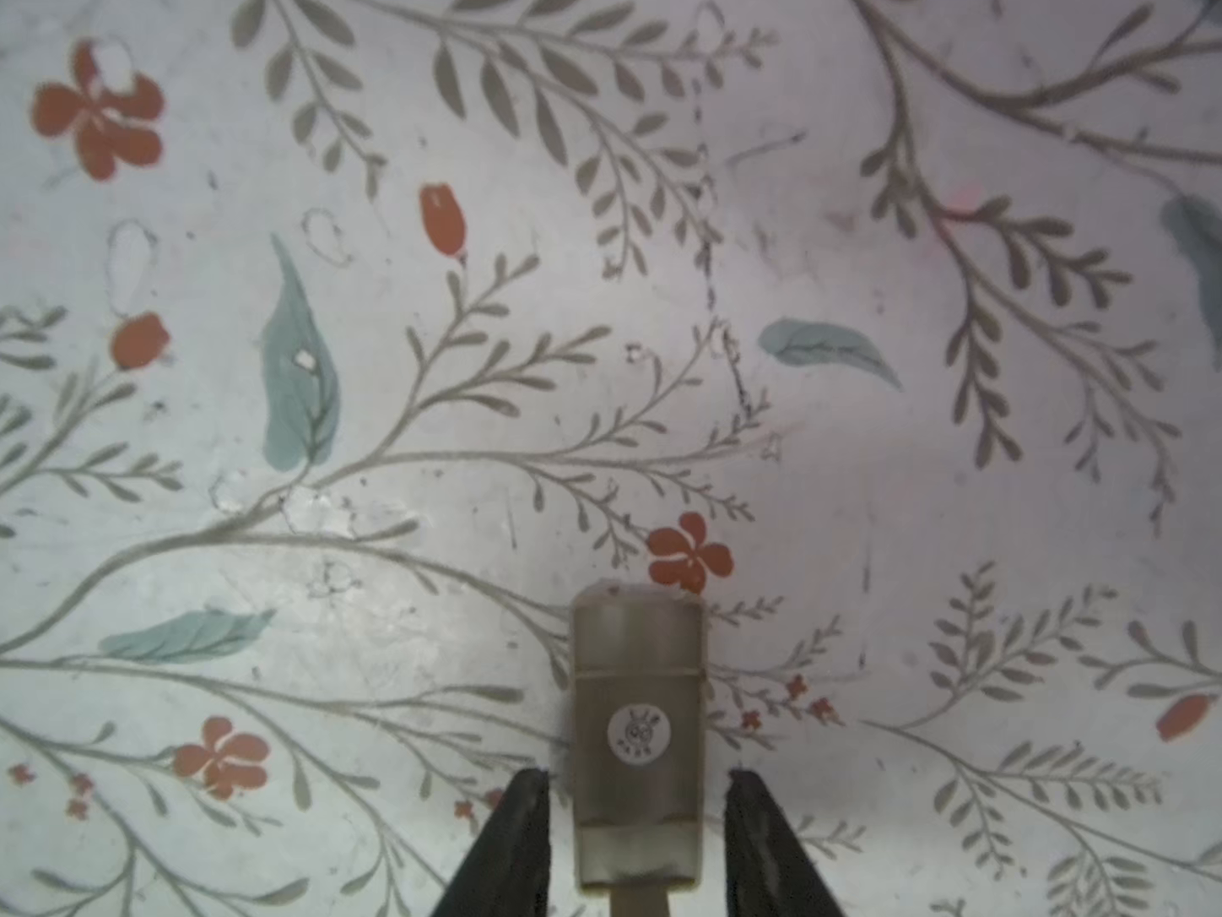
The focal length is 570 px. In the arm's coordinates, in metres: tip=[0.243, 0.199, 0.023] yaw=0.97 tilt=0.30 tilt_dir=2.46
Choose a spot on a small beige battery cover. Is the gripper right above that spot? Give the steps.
Small beige battery cover: pixel (635, 626)
Spot straight below the gripper: (630, 790)
Gap right in the picture ≈ 0.001 m
Gap up in the picture ≈ 0.026 m
Picture right, in the arm's axes = (cos(yaw), sin(yaw)) = (cos(0.97), sin(0.97)) = (0.565, 0.825)
Picture up, in the arm's axes = (-sin(yaw), cos(yaw)) = (-0.825, 0.565)
Move = gap right * picture right + gap up * picture up = 0.001 * (0.565, 0.825) + 0.026 * (-0.825, 0.565) = (-0.021, 0.016) m
New position = tip + move = (0.243, 0.199) + (-0.021, 0.016) = (0.222, 0.215) m
Length of the move = sqrt((-0.021)^2 + 0.016^2) = 0.026 m
Lined up (within 0.02 m)? 0.026 >= 0.02, so no
